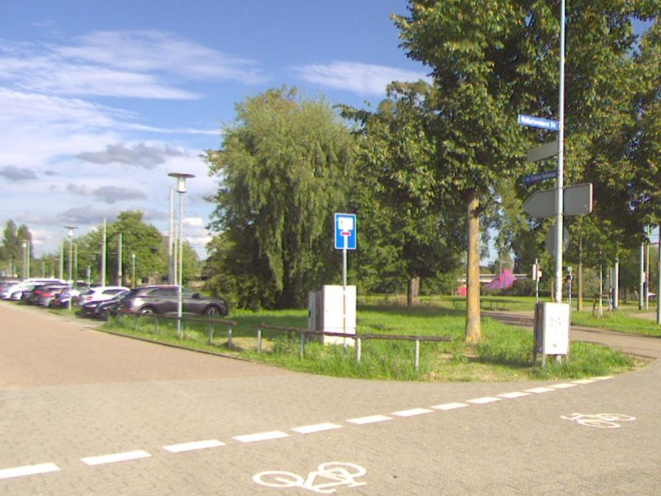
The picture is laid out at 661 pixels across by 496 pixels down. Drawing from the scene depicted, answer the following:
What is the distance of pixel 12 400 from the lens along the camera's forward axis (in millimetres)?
9800

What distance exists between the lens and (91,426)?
7776 millimetres

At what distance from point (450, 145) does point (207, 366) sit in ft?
21.0

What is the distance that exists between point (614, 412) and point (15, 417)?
6.87m

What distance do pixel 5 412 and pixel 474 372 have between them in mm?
7330

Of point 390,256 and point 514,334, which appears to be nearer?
point 514,334

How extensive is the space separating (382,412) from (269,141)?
88.7ft

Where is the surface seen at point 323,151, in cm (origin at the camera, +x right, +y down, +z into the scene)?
(-24, -441, 3539)

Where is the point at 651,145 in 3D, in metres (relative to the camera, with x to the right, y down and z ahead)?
(9.75, -3.05, 21.04)

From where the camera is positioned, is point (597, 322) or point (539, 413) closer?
point (539, 413)

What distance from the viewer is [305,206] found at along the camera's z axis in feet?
114

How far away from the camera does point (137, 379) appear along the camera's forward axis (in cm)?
1221

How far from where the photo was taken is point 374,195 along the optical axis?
50.6ft

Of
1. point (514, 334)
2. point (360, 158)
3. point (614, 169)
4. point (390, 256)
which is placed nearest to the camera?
point (360, 158)

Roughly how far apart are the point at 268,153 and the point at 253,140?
2.15 meters

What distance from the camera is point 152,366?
47.7 ft

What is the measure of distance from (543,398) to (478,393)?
3.08 ft

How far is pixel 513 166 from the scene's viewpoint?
14.6 meters

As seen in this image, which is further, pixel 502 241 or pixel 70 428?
pixel 502 241

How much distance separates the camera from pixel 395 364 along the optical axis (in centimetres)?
1255

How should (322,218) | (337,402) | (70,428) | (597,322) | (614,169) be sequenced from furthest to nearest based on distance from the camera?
(322,218), (597,322), (614,169), (337,402), (70,428)

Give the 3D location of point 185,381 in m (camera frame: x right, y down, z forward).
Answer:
(-2.29, 2.07, 11.96)

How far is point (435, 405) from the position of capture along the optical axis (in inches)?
354
